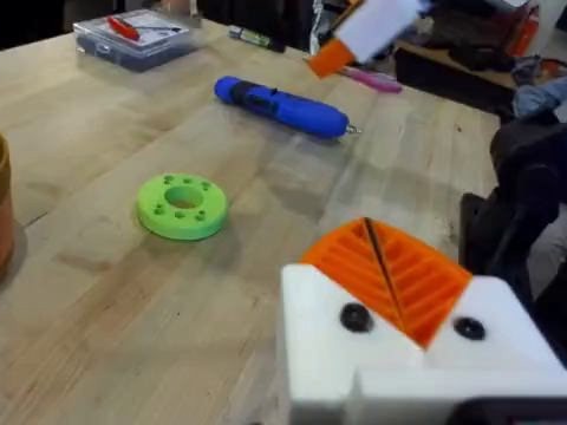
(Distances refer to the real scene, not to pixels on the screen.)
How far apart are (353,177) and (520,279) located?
22.4cm

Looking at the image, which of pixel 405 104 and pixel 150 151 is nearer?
pixel 150 151

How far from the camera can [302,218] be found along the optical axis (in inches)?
18.66

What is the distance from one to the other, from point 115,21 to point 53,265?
50.6 centimetres

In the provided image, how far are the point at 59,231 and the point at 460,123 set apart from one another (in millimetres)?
720

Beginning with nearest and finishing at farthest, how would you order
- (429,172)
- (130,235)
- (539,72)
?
(130,235) → (429,172) → (539,72)

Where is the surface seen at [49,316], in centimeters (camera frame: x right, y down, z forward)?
(-17.2, 7.7, 30.6)

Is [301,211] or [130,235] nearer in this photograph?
[130,235]

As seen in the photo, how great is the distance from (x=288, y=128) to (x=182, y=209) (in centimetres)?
29.0

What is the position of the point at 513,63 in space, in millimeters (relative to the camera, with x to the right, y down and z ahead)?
(958, -624, 1856)

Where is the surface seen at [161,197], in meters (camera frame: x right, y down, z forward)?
(-0.119, -0.014, 0.413)

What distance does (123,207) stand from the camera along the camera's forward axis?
1.380 ft

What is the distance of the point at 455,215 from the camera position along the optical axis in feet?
1.819

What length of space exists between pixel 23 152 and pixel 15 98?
5.26 inches

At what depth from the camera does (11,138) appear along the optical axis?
467 mm

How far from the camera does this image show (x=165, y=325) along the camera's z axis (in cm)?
32.5

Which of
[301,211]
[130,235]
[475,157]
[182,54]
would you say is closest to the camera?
[130,235]

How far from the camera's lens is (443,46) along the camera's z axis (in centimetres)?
195.0

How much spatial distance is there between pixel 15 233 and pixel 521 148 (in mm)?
453

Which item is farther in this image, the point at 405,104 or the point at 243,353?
the point at 405,104

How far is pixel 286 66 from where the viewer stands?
0.864 m

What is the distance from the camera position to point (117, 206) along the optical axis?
1.374 feet

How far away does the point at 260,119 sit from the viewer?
25.47 inches
